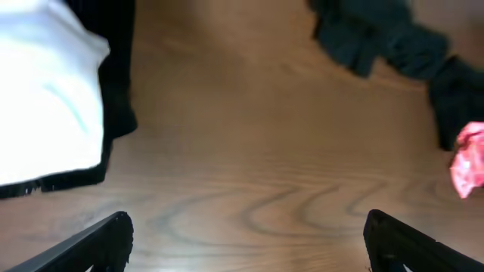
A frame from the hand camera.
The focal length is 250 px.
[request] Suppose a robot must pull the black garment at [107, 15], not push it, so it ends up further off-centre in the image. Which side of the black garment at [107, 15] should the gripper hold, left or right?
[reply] left
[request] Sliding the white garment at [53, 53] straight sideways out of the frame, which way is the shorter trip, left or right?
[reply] left
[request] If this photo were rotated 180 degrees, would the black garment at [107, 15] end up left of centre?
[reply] no
